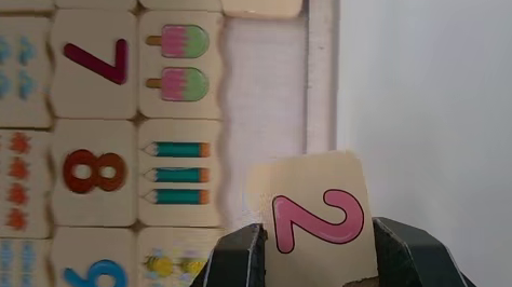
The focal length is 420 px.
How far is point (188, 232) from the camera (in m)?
0.139
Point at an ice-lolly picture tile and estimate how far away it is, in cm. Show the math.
Location: (9, 72)
Edge pixels: (8, 16), (8, 126)
Apparent size = 126 - 16 = 110 px
Real size ≈ 3.6 cm
Distance from the camera = focal length * real size / apparent size = 420 * 3.6 / 110 = 13.7 cm
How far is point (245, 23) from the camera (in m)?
0.138
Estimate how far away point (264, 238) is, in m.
0.099
